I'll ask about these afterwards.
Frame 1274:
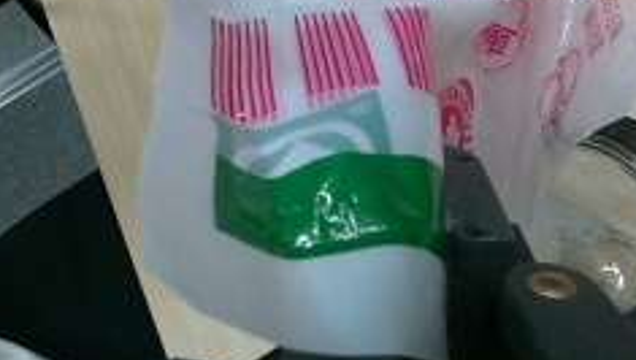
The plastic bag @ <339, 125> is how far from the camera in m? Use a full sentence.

Seen from the camera, the plastic bag @ <339, 125> lies at a depth of 0.077 m.

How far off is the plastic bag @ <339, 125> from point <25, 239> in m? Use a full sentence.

Between point <25, 239> and the plastic bag @ <339, 125>, the distance is 0.441 m.

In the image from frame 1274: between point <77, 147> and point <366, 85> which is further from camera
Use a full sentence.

Comparing point <77, 147> with point <366, 85>, the object at greater depth is point <77, 147>.

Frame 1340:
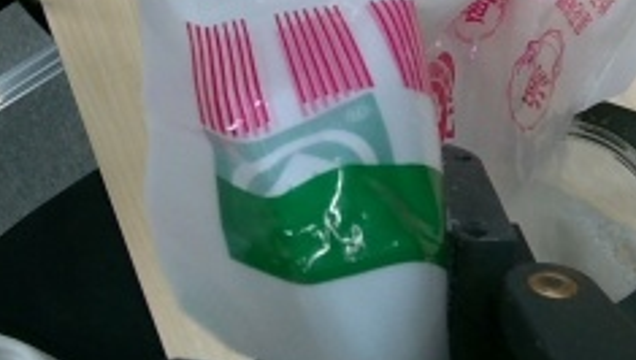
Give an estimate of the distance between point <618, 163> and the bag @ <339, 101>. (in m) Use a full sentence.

The distance from point <618, 163> to the bag @ <339, 101> is 0.120 m.

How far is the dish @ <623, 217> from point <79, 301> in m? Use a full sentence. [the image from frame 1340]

The distance from the dish @ <623, 217> to point <79, 301> is 0.357 m.

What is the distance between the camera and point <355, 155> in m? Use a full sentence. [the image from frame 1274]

Point <355, 155> has a depth from the camera of 0.075 m.

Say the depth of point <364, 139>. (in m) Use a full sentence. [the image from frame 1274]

The scene depth at point <364, 139> is 0.076 m.

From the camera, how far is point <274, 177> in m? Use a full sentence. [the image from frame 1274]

The range from the camera to point <274, 177> is 0.075 m.

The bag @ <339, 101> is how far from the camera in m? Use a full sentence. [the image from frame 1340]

The distance from the camera to the bag @ <339, 101> is 0.070 m.

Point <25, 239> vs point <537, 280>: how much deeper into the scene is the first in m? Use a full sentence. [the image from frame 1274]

Seen from the camera, point <25, 239> lies further off than point <537, 280> by about 0.384 m.

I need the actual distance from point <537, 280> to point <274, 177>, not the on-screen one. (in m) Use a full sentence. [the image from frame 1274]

Point <537, 280> and point <274, 177> sit about 0.035 m from each other.

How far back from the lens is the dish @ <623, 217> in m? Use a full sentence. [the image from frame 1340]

The dish @ <623, 217> appears at a camera distance of 0.154 m.

